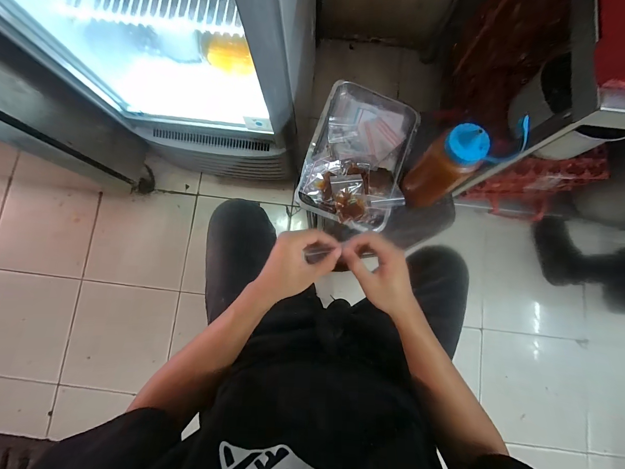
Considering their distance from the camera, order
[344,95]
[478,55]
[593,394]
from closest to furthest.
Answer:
[344,95], [478,55], [593,394]

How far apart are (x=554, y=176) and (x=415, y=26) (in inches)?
29.93

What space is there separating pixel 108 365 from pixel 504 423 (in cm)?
154.6

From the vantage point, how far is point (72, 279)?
1084 mm

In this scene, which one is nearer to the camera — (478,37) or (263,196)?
(478,37)

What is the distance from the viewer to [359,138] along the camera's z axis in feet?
1.999

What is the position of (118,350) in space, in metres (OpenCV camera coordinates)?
(-0.762, 0.456, 1.079)

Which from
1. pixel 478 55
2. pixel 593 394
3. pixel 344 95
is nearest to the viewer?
pixel 344 95

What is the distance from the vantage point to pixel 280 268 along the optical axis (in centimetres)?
38.4

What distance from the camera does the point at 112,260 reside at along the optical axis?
113.2 centimetres

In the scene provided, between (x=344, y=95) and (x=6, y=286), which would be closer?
(x=344, y=95)

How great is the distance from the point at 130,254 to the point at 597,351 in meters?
1.875

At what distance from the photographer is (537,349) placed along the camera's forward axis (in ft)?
3.616

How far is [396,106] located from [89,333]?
133.7 centimetres

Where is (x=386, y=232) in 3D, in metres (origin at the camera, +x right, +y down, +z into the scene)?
(0.168, -0.004, 0.624)

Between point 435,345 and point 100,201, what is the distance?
1.321m

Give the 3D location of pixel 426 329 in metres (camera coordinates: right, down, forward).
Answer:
(0.159, 0.133, 0.383)

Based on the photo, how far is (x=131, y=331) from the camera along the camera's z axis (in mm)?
1090

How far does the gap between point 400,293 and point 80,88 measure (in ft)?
2.776

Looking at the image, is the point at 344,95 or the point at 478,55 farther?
the point at 478,55

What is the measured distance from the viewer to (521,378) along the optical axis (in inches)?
42.18

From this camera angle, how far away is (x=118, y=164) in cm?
90.5

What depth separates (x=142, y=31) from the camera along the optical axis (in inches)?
31.75
